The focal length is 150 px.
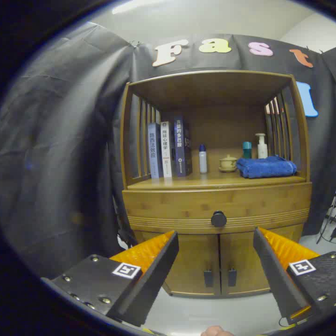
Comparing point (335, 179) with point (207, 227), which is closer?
point (207, 227)

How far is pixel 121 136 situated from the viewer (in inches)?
16.96

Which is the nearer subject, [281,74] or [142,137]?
[281,74]

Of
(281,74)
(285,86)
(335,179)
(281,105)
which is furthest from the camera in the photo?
(335,179)

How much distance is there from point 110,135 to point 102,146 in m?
0.093

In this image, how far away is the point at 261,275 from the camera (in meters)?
0.330

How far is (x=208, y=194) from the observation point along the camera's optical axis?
35.6cm

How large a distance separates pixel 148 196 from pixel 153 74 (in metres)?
0.885

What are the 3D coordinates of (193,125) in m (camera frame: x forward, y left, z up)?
(0.728, -0.119, 0.241)

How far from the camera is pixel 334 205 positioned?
23.18 inches

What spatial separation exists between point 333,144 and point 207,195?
1005 millimetres

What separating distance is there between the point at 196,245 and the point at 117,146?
0.718m

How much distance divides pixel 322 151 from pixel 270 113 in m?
0.499

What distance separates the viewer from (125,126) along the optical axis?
438mm

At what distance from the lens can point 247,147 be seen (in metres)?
0.572

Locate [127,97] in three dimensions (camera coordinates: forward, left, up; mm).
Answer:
(427, 145, 250)

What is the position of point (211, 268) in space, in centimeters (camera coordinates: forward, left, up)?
(38.4, -11.1, -37.5)

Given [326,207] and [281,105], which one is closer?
[281,105]

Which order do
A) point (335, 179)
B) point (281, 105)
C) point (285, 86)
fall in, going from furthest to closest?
1. point (335, 179)
2. point (281, 105)
3. point (285, 86)

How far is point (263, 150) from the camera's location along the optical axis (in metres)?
0.556

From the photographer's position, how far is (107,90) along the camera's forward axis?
0.730 m

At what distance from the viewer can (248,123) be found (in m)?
0.647

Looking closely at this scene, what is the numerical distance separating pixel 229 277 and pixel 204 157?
55.4cm
